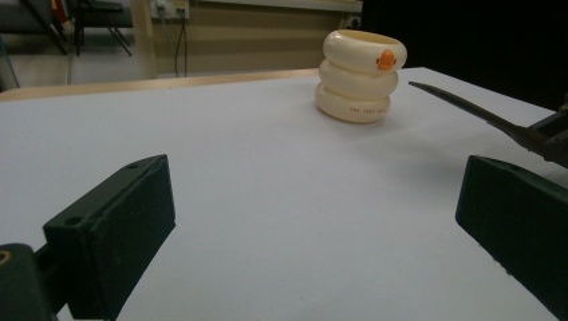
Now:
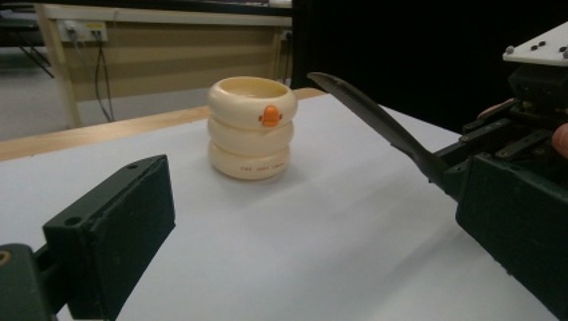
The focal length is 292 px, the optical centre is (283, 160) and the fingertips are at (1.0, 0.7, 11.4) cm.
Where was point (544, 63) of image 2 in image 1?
out of view
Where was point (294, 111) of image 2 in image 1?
[403, 62]
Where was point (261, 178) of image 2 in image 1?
[364, 122]
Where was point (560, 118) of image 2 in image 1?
out of view
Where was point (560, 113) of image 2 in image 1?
out of view
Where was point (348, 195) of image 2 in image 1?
[446, 145]
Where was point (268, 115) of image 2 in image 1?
[385, 59]
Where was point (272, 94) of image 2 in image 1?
[386, 42]
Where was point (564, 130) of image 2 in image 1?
out of view
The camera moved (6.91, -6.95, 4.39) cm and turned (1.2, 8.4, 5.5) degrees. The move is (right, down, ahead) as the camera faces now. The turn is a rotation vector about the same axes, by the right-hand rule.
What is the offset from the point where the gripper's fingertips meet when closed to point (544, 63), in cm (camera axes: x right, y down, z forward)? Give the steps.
In image 1: out of view, so can't triangulate
Depth by eye ≈ 22.3 cm
Right of the camera ≈ 20.1 cm
Down from the camera ≈ -7.5 cm
Offset = (right, down, depth) - fingertips = (20.1, -7.5, 22.3) - (1.0, 0.7, 11.4) = (19.1, -8.2, 10.9) cm
Would closing now pinch that exact spot? no
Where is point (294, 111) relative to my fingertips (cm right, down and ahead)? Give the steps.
In image 1: (403, 62)
Lens distortion: small
Corrected for the turn = (403, 62) rotated by (-1.2, -8.4, -5.5) degrees = (346, 64)
Disparity in x = 346 - 294 = 52 px
Pixels from centre = 346 - 283 = 63 px
Depth = (focal length × move right - pixels from centre × move ahead) / disparity = (292 × 6.91 - 63 × 4.39) / 52 = (2017.72 - 276.57) / 52 = 1741.15 / 52 = 33.5 cm
Right of the camera = (x - centre x) × depth / focal length = (294 - 283) × 33.5 / 292 = 1.3 cm
Down from the camera = (y - centre y) × depth / focal length = (111 - 160) × 33.5 / 292 = -5.6 cm
Offset = (right, down, depth) - fingertips = (1.3, -5.6, 33.5) - (1.0, 0.7, 11.4) = (0.3, -6.3, 22.1) cm
Would closing now pinch that exact spot? no
